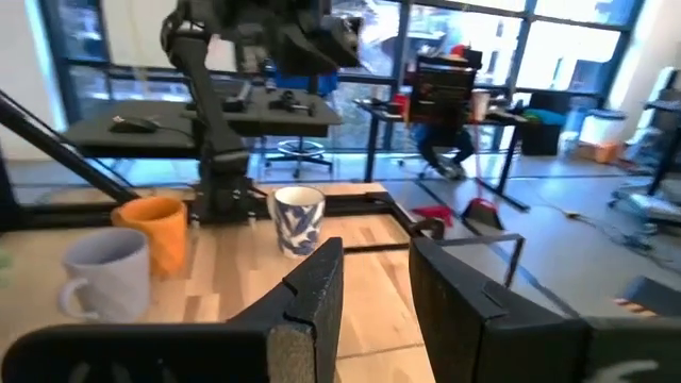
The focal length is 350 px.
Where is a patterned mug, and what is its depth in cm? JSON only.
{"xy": [298, 217], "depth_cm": 56.0}
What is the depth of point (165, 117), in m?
1.111
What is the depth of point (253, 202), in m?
0.714
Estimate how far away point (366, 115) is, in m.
3.653
